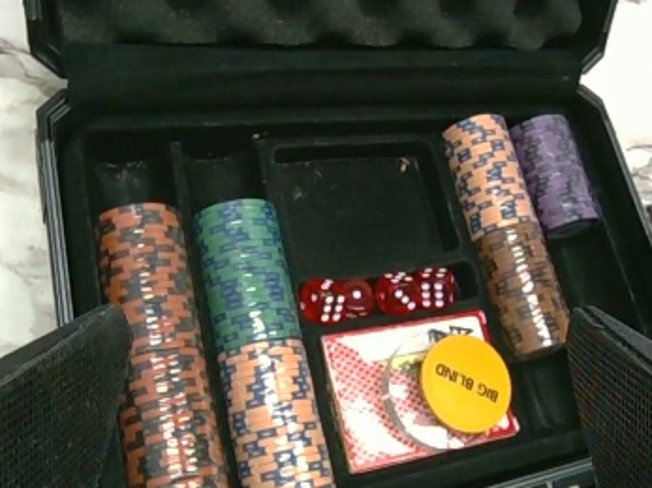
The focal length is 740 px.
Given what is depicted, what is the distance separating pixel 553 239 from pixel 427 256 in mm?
85

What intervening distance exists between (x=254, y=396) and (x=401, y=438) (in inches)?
2.95

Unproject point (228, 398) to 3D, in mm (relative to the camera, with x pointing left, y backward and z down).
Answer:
(42, -325, 67)

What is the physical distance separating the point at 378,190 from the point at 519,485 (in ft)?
0.577

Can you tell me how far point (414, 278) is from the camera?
15.15 inches

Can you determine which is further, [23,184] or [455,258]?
[455,258]

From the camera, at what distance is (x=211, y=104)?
1.179 feet

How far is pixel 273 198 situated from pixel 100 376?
0.245 meters

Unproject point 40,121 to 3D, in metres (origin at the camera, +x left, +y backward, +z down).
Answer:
(0.123, -0.326, -0.053)

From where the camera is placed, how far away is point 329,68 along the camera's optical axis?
0.370 m

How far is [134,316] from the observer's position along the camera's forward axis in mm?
315

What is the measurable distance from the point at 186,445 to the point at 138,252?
0.277 ft

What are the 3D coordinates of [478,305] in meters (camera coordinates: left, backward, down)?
(-0.082, -0.391, 0.033)

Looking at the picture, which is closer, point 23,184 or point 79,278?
point 79,278

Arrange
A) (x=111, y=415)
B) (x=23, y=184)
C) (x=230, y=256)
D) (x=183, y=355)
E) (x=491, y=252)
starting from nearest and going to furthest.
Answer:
(x=111, y=415), (x=183, y=355), (x=230, y=256), (x=23, y=184), (x=491, y=252)

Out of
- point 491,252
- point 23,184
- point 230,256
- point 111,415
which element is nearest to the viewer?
point 111,415

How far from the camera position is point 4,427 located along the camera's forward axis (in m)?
0.103

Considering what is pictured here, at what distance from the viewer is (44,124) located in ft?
1.064

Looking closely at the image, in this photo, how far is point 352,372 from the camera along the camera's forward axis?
352 mm

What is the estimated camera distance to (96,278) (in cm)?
32.3

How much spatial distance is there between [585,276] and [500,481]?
0.512 feet

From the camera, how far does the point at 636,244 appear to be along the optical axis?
1.375ft

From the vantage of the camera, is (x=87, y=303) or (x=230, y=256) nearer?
(x=87, y=303)
